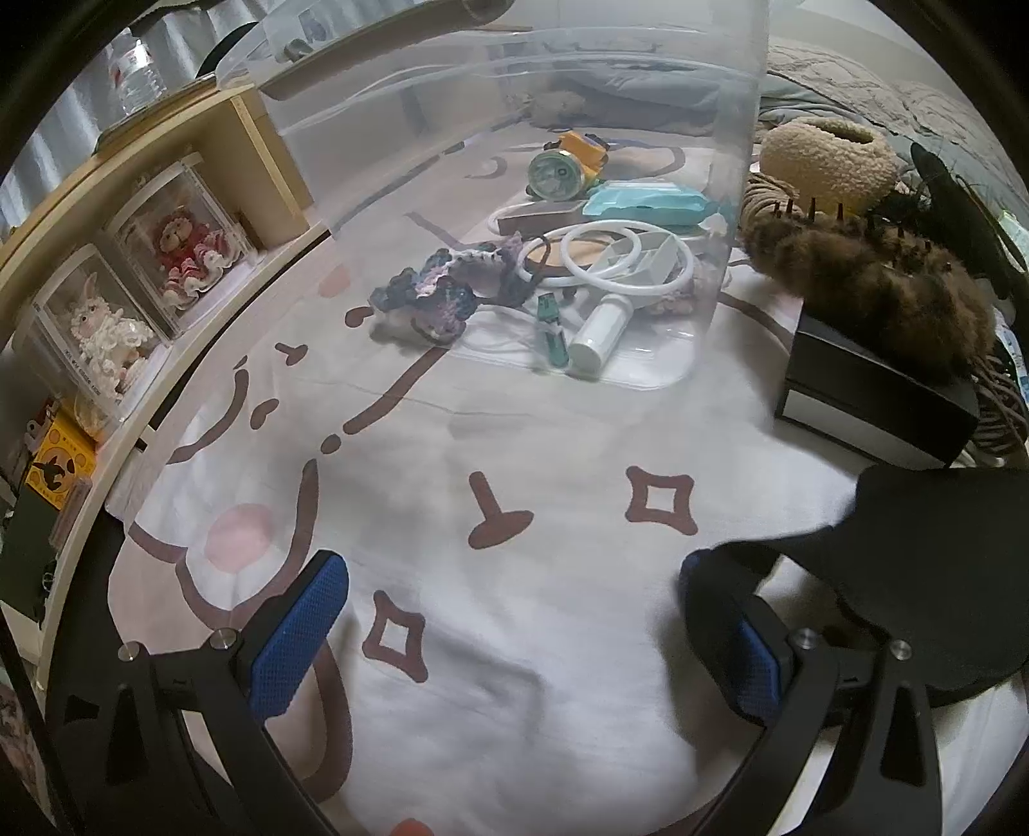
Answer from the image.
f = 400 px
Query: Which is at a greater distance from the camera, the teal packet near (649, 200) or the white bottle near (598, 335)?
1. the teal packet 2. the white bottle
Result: 1.
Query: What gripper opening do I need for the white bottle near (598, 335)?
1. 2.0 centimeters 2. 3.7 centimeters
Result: 1.
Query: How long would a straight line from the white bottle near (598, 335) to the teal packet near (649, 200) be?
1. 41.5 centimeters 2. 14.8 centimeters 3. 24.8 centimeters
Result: 2.
